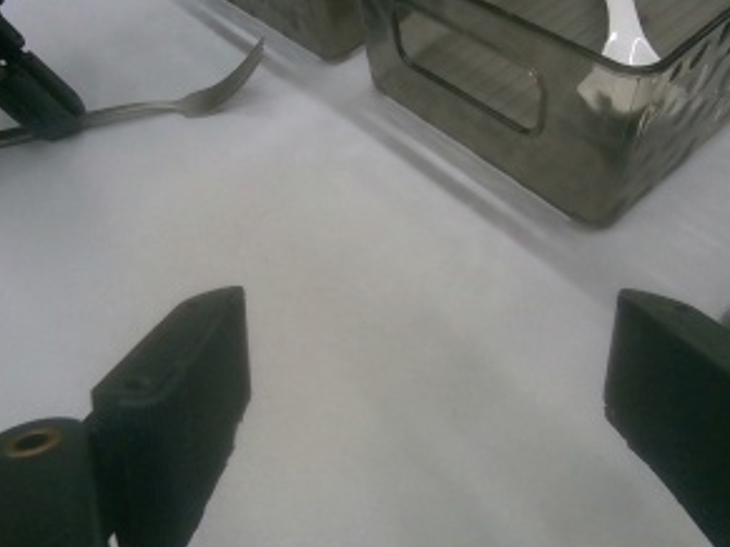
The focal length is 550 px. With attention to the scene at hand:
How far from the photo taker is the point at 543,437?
178mm

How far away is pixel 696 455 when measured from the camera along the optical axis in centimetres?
7.6

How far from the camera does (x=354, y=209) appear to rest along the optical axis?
0.248 metres

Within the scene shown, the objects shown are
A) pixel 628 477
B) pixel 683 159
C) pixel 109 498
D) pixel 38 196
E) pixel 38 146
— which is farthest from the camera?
pixel 38 146

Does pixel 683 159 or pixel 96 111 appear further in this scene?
pixel 96 111

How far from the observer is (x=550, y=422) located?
0.180 m

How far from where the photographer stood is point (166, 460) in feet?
0.217

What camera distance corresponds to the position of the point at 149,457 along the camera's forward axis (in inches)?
2.57

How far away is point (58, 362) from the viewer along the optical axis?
22.7 centimetres

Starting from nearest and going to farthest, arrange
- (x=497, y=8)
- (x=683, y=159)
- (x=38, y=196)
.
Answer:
(x=497, y=8)
(x=683, y=159)
(x=38, y=196)

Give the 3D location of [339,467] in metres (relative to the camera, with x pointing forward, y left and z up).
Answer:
(0.183, 0.008, -0.066)

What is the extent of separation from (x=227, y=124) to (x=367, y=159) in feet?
0.283

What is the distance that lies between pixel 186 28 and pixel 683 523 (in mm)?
376

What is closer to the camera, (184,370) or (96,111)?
(184,370)

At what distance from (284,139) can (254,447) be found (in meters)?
0.159

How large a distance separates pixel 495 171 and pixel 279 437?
0.485 feet

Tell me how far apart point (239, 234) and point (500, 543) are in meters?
0.165

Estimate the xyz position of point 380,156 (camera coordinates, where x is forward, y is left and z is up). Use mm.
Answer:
(265, -8, 56)

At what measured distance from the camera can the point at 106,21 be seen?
1.257 ft

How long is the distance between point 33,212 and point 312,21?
0.579ft

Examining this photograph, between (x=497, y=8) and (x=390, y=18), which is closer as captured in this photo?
(x=497, y=8)

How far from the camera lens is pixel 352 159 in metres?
0.267

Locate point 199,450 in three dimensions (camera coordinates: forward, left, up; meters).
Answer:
(0.075, 0.023, -0.024)
